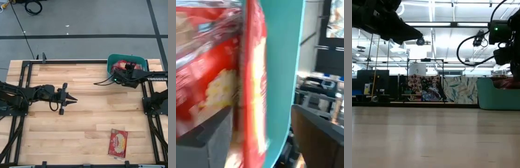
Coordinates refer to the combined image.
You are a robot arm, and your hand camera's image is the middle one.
Can you tell me the distance from the gripper's fingers to the bag at (189, 79) (centimeters)?
5.8

